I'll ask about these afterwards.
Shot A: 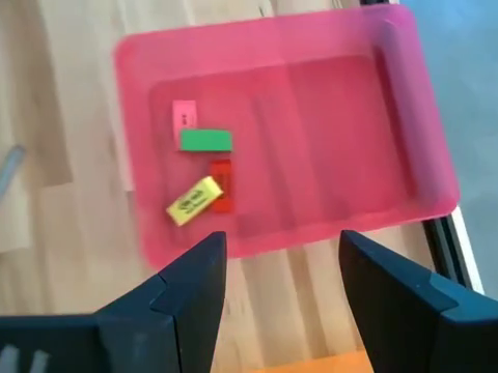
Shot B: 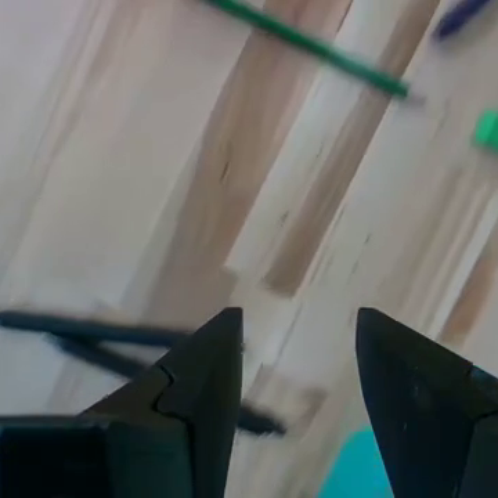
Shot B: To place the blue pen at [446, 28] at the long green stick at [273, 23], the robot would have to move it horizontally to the left in the image.
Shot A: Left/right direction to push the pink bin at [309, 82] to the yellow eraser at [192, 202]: left.
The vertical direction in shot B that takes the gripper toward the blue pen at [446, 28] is up.
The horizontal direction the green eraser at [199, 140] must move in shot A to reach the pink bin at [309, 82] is right.
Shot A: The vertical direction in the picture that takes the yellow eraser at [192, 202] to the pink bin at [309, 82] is up.
